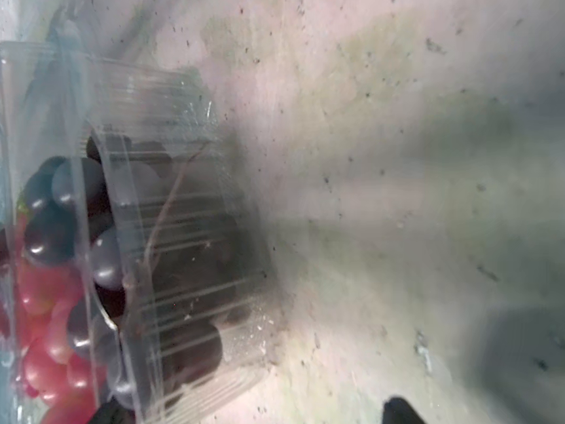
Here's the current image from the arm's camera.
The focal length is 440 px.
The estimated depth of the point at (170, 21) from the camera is 18cm.
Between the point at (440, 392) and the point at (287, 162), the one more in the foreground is the point at (440, 392).
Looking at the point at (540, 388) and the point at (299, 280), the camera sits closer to the point at (540, 388).
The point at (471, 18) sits 10cm from the camera.
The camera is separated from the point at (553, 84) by 9cm.
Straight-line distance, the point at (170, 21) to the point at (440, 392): 16cm.
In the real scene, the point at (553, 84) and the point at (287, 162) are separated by 7cm, point to point.
